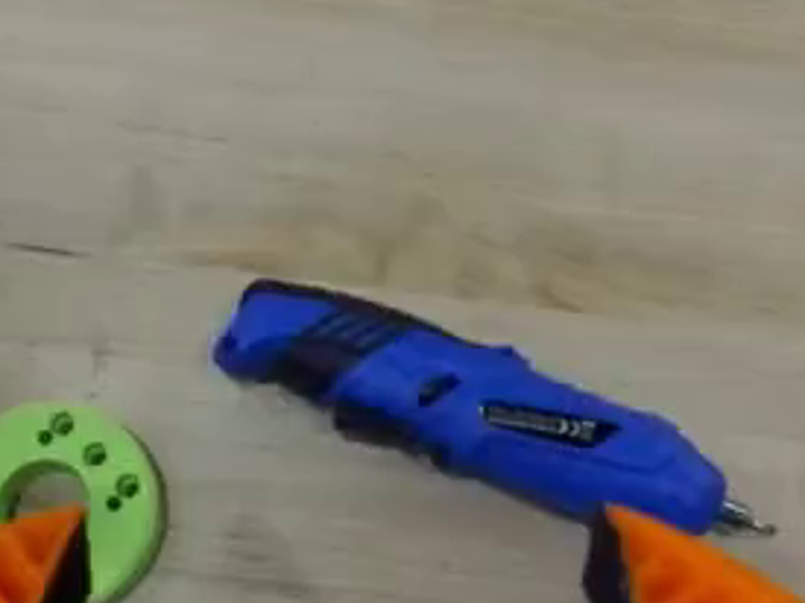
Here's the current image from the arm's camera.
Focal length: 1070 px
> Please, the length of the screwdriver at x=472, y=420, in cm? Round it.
approx. 22 cm
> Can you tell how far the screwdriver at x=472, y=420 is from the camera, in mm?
approx. 401 mm
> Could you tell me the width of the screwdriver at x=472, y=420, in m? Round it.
approx. 0.05 m
